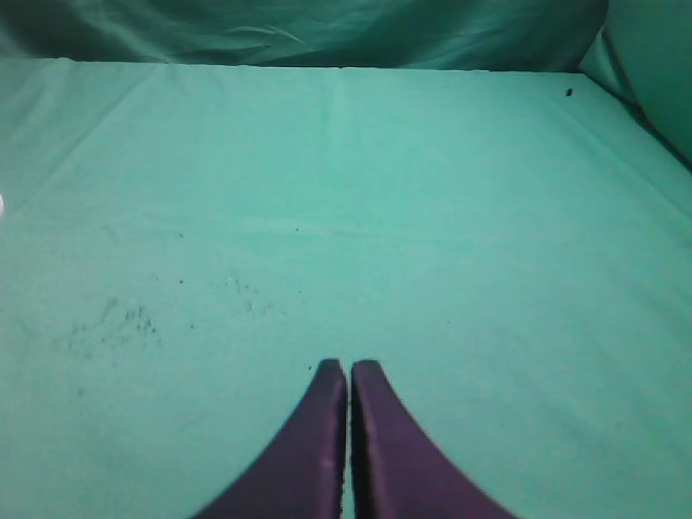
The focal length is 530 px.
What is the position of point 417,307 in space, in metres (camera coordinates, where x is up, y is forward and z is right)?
(-0.042, 0.328, 0.043)

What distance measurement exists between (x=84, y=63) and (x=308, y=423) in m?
0.723

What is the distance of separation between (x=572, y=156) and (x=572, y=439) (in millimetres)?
286

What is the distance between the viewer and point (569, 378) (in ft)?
0.932

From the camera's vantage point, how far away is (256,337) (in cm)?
31.0

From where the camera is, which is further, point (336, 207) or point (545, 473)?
point (336, 207)

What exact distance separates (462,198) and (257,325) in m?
0.198

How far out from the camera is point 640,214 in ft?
1.306

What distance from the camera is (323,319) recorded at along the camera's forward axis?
1.054 ft

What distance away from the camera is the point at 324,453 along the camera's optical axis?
0.257 feet

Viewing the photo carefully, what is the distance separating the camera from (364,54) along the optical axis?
669 mm

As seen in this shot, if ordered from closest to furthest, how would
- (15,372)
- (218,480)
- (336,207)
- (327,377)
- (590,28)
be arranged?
(327,377), (218,480), (15,372), (336,207), (590,28)

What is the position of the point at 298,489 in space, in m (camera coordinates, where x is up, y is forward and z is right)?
(-0.032, 0.069, -0.006)

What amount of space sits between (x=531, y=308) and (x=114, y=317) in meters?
0.254

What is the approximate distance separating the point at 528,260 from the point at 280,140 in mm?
262

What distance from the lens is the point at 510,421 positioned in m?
0.265

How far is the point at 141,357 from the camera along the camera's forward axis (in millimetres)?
300

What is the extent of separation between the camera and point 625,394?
276mm

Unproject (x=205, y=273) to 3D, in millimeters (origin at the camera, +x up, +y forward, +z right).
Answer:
(-22, 357, -96)

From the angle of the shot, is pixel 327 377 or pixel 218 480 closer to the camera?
pixel 327 377

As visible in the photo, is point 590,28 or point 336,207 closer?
point 336,207

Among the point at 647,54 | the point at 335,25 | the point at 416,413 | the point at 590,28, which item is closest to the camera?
the point at 416,413

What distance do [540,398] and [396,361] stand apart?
76 mm
